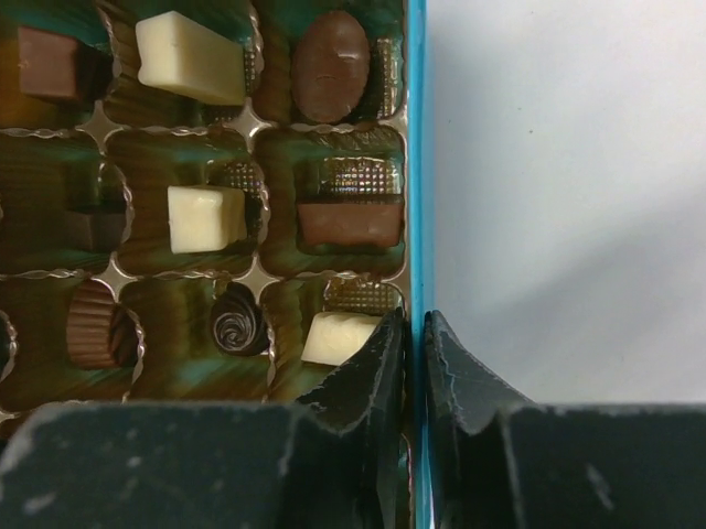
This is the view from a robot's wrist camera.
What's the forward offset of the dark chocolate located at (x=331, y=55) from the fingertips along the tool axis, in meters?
About 0.065m, forward only.

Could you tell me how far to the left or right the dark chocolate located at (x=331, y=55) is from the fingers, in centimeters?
2.6cm left or so.

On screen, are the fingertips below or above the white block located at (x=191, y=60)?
The fingertips appear below the white block located at (x=191, y=60) in the picture.

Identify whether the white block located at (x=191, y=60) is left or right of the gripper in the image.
Easy: left.

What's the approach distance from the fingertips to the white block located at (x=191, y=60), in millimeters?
Still 62mm.

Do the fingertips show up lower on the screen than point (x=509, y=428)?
No.

